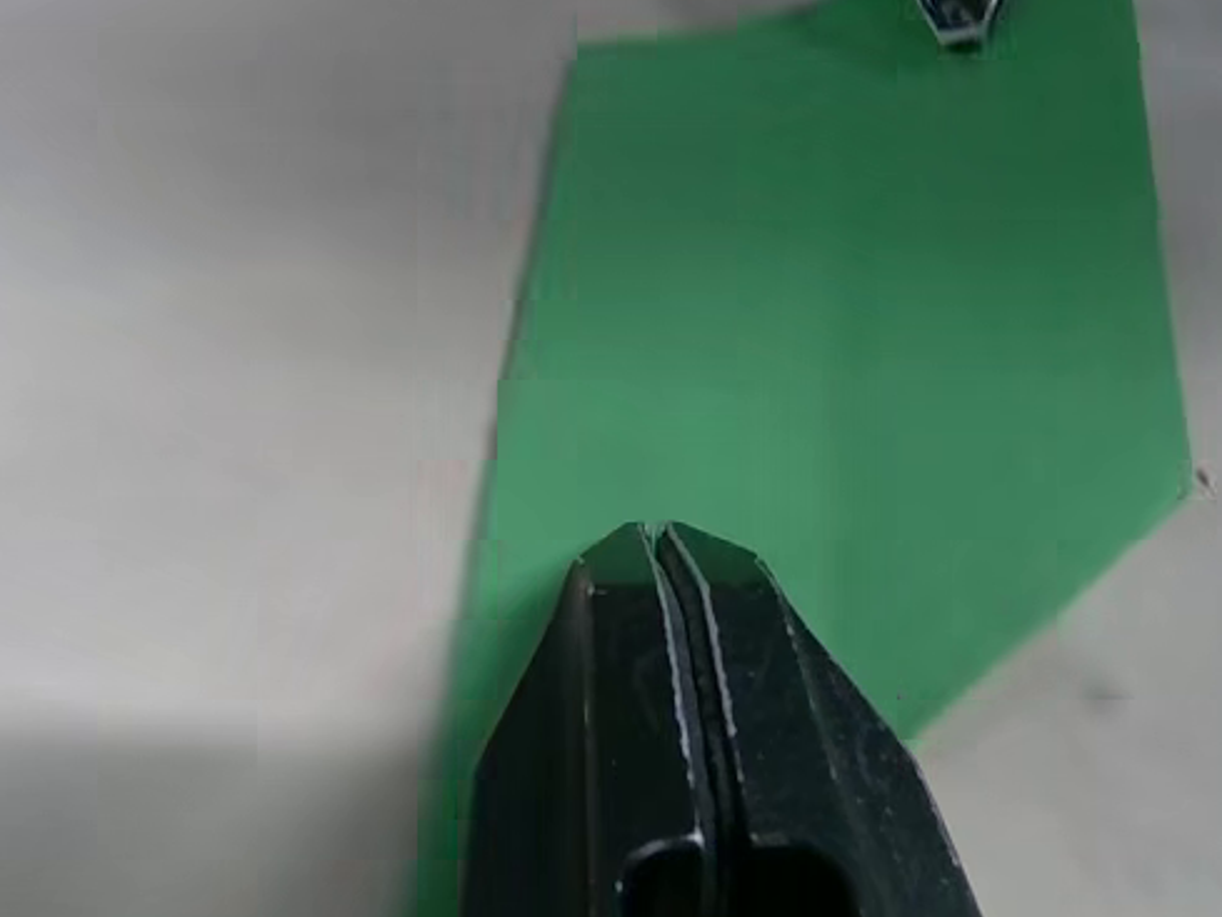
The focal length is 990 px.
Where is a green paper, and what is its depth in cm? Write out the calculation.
Location: (845, 326)
Edge pixels: (498, 440), (1121, 551)
Span in pixels = √((1121 − 498)² + (551 − 440)²) = 633 px
True span ≈ 6.6 cm
Depth = focal length × true span / span in pixels = 990 × 6.6 / 633 = 10.3 cm
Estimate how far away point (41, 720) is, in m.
0.095
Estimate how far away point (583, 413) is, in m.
0.110
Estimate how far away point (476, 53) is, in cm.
14.3
